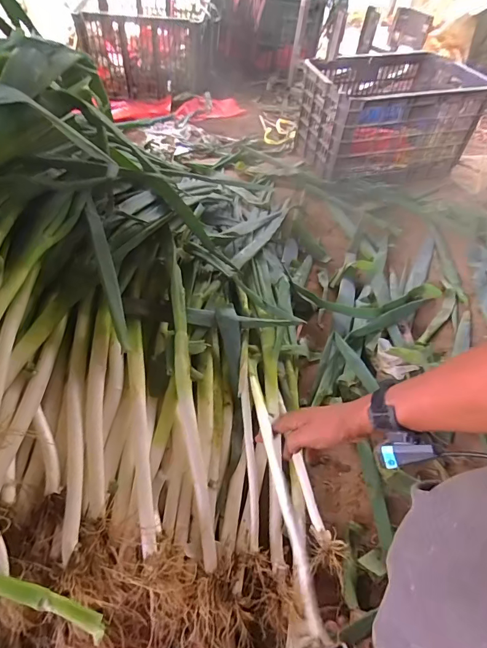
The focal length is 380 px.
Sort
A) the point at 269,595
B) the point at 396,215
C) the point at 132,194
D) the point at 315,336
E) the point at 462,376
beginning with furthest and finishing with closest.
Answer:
1. the point at 396,215
2. the point at 315,336
3. the point at 132,194
4. the point at 269,595
5. the point at 462,376

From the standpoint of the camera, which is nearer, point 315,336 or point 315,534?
point 315,534

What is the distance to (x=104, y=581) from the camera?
44.9 centimetres

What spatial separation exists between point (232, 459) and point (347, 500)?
7.99 inches

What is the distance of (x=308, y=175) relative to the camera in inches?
48.13

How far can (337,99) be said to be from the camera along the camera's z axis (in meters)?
1.066

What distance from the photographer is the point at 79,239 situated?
0.624 m

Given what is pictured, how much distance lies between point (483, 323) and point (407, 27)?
1571 millimetres

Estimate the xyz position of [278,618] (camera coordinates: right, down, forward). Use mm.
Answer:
(46, 401, 511)

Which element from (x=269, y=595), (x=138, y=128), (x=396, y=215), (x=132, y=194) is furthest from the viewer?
(x=138, y=128)

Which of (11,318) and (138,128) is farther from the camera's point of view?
(138,128)

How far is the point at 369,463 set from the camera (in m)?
0.675

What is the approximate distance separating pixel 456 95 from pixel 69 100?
1037 mm

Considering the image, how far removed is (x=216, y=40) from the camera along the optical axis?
57.68 inches

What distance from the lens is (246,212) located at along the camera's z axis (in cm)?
105.8

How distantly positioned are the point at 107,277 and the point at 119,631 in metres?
0.484

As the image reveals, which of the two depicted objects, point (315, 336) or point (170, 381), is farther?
point (315, 336)

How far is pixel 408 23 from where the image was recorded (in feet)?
5.742

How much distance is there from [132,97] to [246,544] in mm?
1597

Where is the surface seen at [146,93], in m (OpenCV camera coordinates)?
(-0.379, -0.889, 1.480)

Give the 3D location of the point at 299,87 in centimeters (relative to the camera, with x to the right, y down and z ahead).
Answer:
(21.5, -94.2, 157.7)

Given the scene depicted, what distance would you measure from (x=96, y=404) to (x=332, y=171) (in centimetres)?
98.5

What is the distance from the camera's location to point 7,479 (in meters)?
0.470
